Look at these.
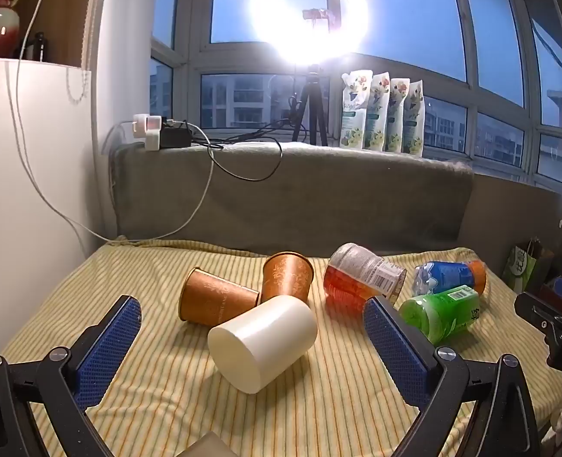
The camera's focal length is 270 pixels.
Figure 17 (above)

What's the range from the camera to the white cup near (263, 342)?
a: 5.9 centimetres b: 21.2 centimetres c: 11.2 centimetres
b
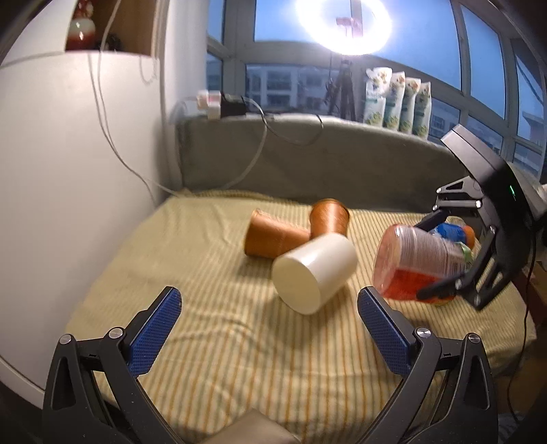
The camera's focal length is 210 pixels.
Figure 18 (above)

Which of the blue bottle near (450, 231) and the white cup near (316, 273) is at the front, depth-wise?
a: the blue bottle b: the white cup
b
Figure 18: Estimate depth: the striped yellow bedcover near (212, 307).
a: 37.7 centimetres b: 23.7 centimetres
b
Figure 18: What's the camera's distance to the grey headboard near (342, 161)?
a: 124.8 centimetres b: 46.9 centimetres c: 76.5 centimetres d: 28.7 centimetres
b
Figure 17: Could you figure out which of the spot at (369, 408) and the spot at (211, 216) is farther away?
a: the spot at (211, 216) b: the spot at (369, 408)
a
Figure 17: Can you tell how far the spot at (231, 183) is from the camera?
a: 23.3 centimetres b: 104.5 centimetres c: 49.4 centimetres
c
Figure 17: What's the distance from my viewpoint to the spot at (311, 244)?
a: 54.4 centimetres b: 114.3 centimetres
a
